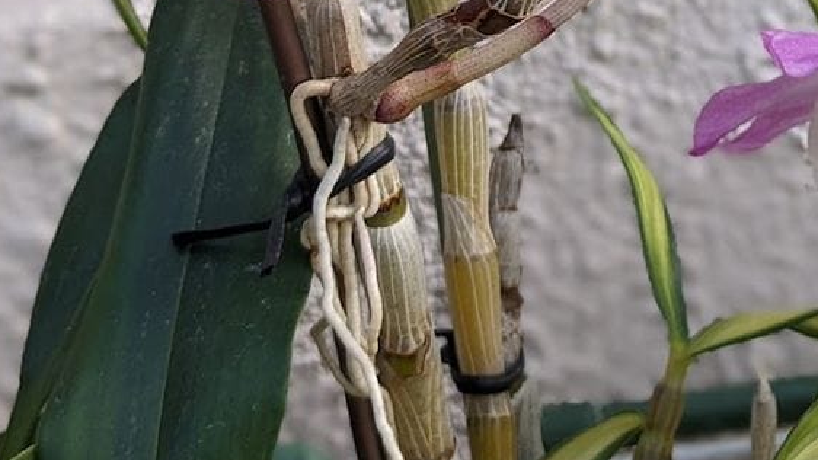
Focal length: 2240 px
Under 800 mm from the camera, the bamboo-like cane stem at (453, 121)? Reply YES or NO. YES
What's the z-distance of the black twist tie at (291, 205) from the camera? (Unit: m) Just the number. 0.475
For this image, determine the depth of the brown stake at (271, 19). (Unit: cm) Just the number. 46.7
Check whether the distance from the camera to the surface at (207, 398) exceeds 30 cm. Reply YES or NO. YES
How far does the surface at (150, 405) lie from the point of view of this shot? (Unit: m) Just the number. 0.467
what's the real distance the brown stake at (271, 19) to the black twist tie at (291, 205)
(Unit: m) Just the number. 0.041
